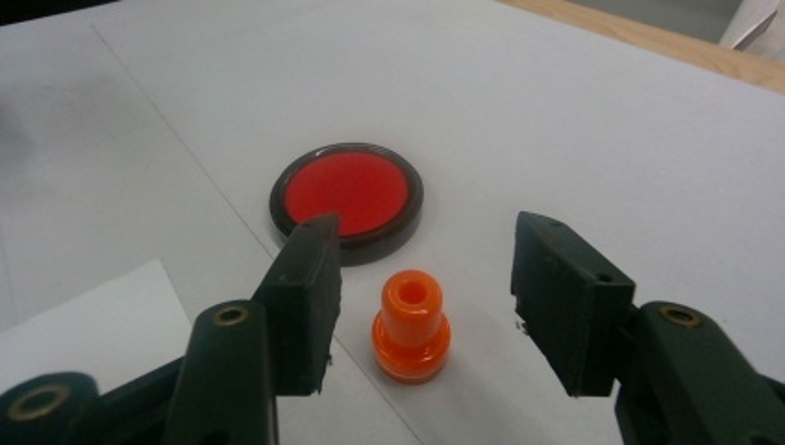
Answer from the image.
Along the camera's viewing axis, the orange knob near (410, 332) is 118 mm out.
